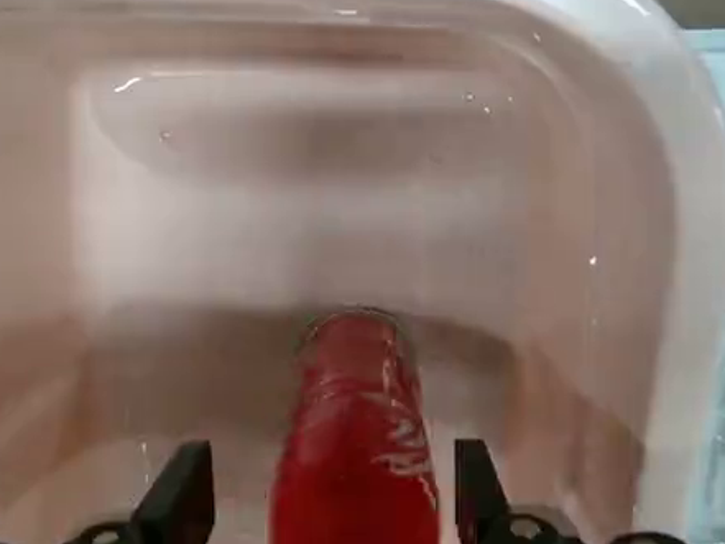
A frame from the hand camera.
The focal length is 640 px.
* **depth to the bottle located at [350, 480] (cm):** 12
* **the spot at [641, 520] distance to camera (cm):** 15
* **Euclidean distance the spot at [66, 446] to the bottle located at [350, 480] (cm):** 22
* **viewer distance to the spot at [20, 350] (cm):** 26
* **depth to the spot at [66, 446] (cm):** 30
